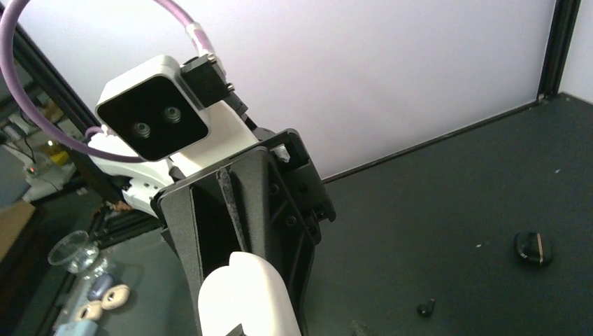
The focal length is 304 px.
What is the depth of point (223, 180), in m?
0.155
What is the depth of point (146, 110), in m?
0.143
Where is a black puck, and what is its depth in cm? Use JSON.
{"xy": [534, 246], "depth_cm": 44.4}
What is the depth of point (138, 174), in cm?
39.3
